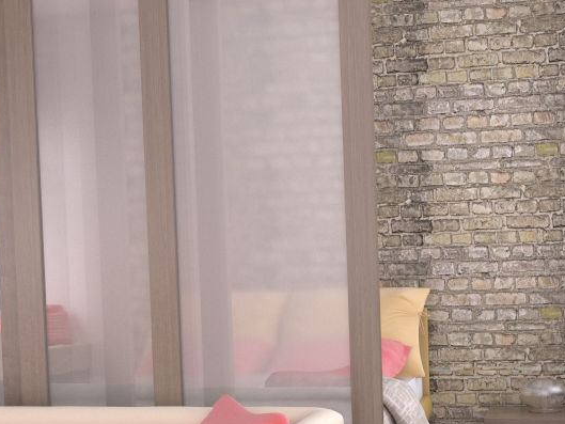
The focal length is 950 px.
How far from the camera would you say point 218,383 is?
128 inches

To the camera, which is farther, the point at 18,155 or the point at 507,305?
the point at 507,305

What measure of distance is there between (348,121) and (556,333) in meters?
3.07

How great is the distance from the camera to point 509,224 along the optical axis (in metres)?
5.72

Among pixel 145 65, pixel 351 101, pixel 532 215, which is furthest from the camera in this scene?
pixel 532 215

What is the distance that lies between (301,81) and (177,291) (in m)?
0.83

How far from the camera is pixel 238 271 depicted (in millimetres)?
3230

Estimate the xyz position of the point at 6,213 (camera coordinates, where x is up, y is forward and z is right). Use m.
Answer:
(-0.01, 3.59, -1.00)

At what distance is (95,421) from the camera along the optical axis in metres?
3.09

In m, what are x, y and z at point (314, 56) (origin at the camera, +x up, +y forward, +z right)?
(0.51, 3.17, 0.11)

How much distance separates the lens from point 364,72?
3.11 meters

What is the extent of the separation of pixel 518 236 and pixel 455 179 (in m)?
0.52

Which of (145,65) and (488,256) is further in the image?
(488,256)

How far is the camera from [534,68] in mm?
5704

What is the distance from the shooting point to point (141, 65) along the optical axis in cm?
334

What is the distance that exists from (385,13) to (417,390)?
2.35 meters

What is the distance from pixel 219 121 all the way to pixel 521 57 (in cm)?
304

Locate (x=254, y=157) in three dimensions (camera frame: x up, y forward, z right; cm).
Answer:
(18, 322, -9)

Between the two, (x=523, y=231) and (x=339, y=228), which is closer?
(x=339, y=228)

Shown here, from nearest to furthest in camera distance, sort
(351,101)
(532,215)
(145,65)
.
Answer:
(351,101) < (145,65) < (532,215)

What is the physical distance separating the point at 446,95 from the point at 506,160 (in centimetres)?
55

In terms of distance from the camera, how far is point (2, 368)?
3593mm

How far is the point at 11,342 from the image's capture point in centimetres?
357
